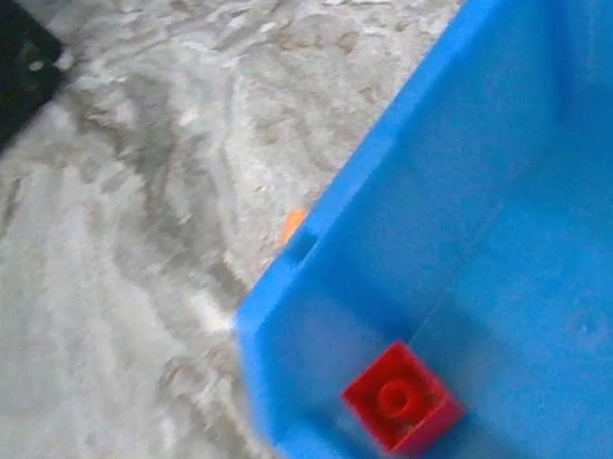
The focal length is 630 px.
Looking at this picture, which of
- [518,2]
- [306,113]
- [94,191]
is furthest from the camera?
[94,191]

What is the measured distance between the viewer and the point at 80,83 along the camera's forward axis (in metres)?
0.47

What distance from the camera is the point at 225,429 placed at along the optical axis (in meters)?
0.32

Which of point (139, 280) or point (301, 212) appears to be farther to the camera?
point (139, 280)

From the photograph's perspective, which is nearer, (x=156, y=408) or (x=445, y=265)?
(x=445, y=265)

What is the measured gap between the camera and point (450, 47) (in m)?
0.21

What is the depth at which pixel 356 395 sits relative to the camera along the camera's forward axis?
0.25 metres

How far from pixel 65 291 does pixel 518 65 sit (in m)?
0.29

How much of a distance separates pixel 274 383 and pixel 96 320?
0.19 metres

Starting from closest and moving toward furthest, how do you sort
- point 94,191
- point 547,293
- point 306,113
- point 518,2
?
point 518,2 < point 547,293 < point 306,113 < point 94,191

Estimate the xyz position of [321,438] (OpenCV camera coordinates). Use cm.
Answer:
(0.6, 7.9, 23.5)

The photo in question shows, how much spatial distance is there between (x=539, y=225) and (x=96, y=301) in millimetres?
254

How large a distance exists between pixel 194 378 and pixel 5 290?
160 mm

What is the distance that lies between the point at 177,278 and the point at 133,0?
234 millimetres

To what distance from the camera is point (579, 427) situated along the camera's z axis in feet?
0.80

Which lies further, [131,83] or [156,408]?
[131,83]

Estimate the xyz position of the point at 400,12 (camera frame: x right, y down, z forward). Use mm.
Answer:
(56, -128, 377)

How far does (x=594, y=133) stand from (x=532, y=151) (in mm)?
31

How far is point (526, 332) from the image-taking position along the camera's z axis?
0.883 ft

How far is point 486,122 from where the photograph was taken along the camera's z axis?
244 millimetres

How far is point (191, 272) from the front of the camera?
36.3 centimetres

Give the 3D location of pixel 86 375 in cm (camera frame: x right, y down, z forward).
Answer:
(-12.3, 8.3, 36.4)

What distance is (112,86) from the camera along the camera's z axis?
45.5cm
